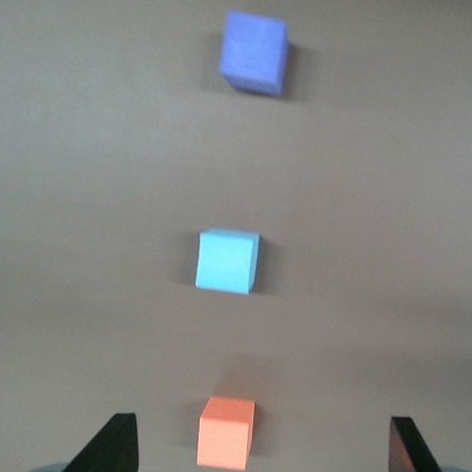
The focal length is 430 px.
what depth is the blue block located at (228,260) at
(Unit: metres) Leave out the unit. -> 0.464
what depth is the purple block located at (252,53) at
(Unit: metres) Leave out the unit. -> 0.435
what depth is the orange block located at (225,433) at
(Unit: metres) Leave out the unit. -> 0.519
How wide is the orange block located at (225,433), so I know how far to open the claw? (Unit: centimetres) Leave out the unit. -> 6.5
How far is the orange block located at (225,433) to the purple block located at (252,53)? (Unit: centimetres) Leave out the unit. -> 42.8
